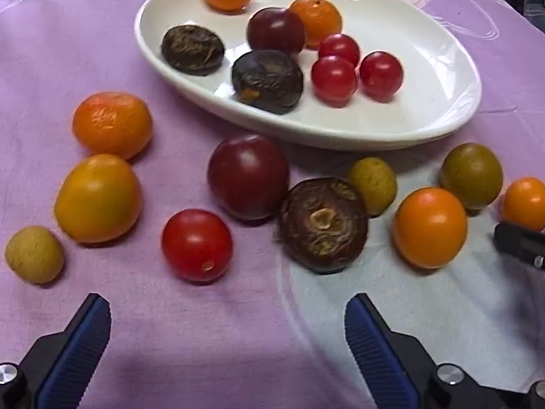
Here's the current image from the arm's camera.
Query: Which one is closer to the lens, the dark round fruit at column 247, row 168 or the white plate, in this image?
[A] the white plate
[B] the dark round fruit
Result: B
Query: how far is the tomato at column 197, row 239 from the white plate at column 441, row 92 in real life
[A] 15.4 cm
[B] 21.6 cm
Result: B
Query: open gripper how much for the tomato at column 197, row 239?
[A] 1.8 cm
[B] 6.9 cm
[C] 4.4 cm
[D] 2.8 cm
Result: D
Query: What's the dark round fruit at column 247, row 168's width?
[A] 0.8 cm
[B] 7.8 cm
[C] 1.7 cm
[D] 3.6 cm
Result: D
